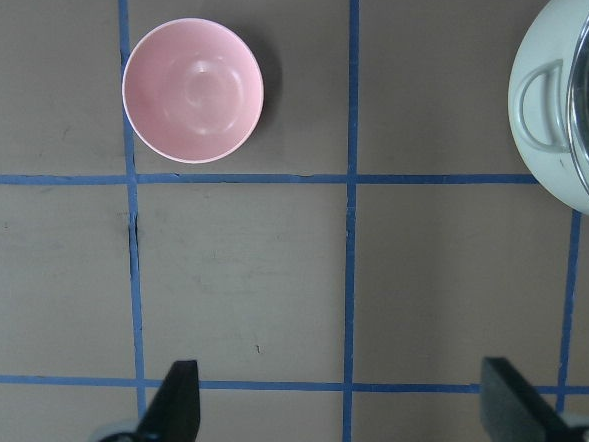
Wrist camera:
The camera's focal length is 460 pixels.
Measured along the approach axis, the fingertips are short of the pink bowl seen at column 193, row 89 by 337 millimeters.
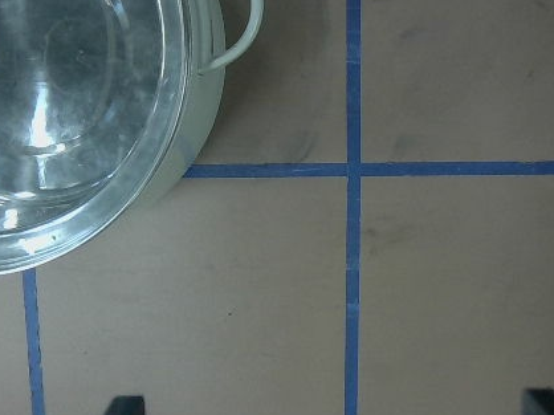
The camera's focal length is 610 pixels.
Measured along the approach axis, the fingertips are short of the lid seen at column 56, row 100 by 208 millimeters.
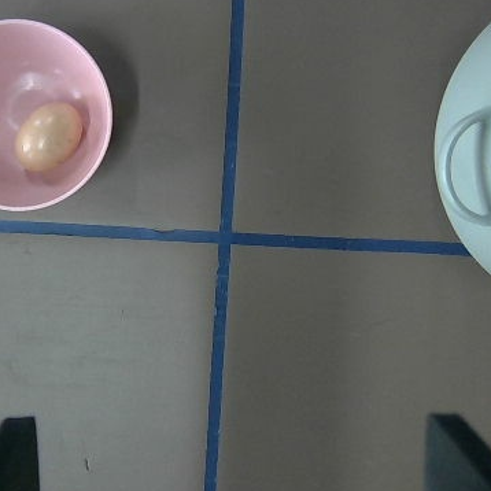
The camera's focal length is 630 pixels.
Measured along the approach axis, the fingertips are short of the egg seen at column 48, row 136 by 317 millimeters.
